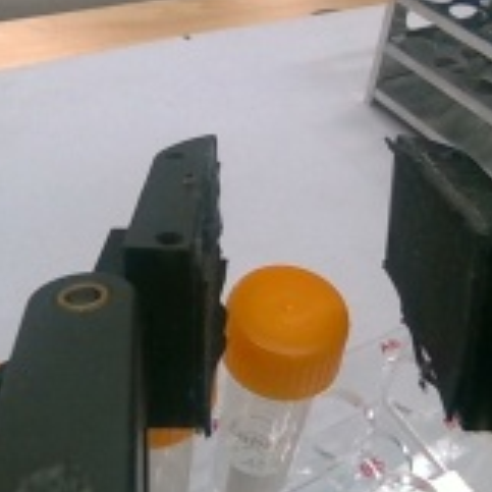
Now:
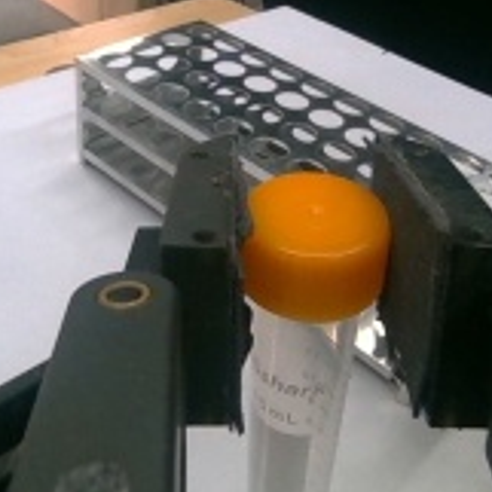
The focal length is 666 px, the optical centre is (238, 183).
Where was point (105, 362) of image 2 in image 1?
on the gripper
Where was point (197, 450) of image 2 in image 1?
out of view
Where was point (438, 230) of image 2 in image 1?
on the gripper
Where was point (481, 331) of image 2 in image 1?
on the gripper
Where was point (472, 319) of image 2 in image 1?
on the gripper
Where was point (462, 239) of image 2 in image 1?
on the gripper
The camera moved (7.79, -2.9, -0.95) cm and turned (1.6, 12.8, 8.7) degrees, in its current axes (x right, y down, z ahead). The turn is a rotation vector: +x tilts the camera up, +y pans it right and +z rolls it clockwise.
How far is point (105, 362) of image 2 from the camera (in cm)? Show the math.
Same point in image 1: it moves with the camera, so can't triangulate
Depth by eye ≈ 6.2 cm
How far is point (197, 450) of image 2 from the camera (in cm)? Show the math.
Same point in image 1: out of view, so can't triangulate
Depth by eye ≈ 26.8 cm
